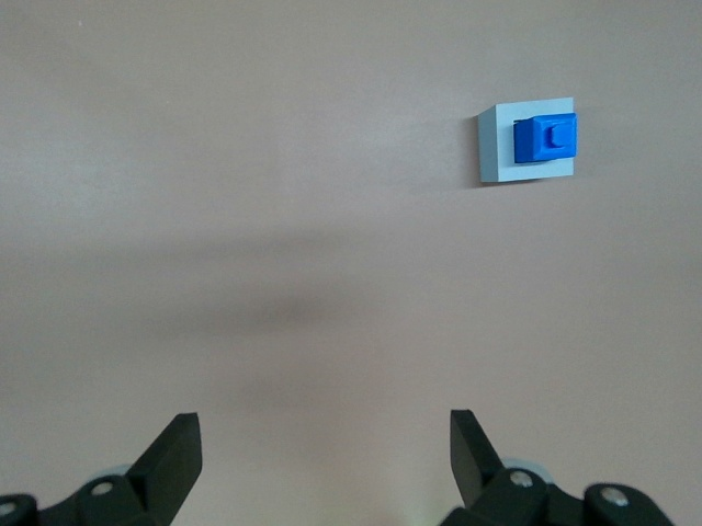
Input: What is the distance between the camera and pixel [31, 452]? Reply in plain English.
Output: It's roughly 656 mm from the lens.
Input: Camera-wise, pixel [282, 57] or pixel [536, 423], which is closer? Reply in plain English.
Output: Pixel [282, 57] is the nearer one.
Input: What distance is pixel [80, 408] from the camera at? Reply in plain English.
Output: Roughly 641 mm.
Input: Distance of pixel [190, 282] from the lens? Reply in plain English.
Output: Around 612 mm.
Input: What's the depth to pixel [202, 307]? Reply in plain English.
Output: Approximately 618 mm.
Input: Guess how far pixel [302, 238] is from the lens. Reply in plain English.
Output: Close to 603 mm.
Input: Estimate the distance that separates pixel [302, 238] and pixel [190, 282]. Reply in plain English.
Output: ~176 mm
